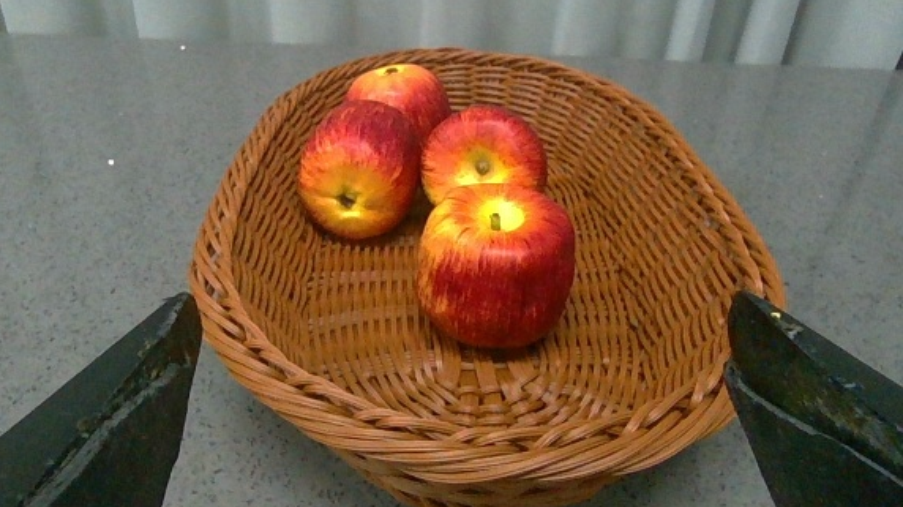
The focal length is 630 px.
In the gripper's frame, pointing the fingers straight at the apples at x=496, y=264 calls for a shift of 3.0 centimetres right and 8.4 centimetres down.
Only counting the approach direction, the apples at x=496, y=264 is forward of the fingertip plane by 11.6 centimetres.
